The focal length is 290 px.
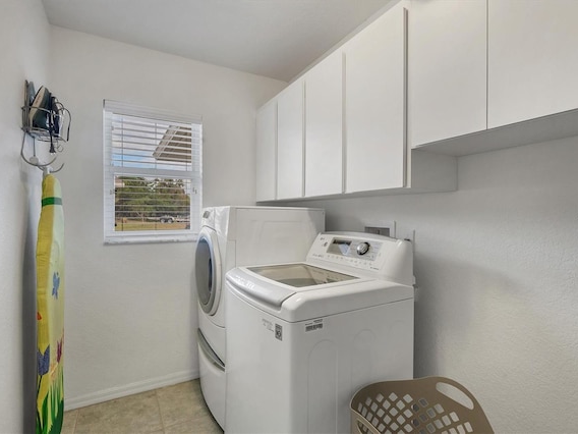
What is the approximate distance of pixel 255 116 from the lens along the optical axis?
261 centimetres

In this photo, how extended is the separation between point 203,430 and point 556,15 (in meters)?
2.44

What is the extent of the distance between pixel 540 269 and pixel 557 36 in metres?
0.77

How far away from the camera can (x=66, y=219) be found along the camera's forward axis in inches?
78.3

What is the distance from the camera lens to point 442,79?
106cm

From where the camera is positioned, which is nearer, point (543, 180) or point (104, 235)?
point (543, 180)

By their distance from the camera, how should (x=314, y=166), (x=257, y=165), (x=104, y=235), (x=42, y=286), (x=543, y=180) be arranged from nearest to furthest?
(x=543, y=180) < (x=42, y=286) < (x=314, y=166) < (x=104, y=235) < (x=257, y=165)

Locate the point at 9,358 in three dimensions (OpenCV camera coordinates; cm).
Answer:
(-112, 57, 118)

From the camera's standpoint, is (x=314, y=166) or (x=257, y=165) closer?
(x=314, y=166)

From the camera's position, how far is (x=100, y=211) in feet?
6.82

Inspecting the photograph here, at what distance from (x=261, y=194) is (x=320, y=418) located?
1727 mm

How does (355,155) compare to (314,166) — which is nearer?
(355,155)

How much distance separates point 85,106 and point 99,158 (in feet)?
1.19

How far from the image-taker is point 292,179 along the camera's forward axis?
6.60ft

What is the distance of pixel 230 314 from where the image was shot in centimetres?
152

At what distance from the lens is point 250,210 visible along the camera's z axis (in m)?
1.79

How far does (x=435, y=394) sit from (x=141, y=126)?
8.09 ft

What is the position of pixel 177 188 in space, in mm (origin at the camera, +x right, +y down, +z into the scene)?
(-903, -228, 2383)

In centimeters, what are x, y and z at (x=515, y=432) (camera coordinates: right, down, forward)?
(88, 84, 114)

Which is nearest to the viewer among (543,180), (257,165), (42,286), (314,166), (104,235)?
(543,180)

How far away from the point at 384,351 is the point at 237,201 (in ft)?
5.63

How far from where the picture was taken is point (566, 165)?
40.3 inches

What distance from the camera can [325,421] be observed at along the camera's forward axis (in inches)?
43.7
